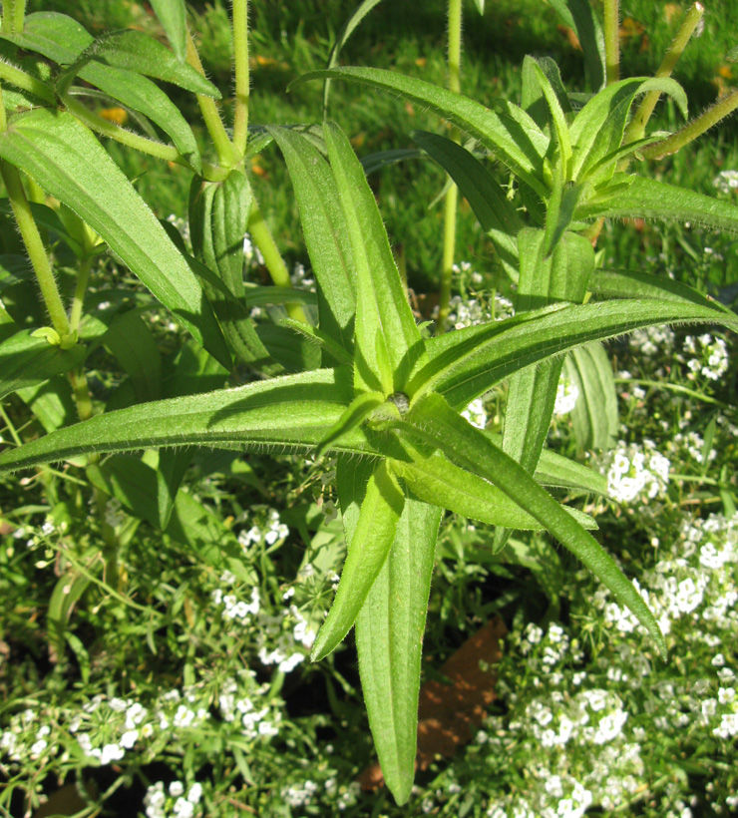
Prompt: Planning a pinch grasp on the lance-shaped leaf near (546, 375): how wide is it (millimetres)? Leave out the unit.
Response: 17

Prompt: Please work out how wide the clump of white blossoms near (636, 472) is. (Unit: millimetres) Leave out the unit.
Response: 19

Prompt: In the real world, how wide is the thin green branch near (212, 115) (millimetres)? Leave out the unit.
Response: 4

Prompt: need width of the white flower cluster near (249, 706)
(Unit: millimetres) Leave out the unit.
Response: 17

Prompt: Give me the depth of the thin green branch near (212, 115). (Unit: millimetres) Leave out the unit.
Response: 295

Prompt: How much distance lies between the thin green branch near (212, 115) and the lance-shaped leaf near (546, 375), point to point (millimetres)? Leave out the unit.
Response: 109

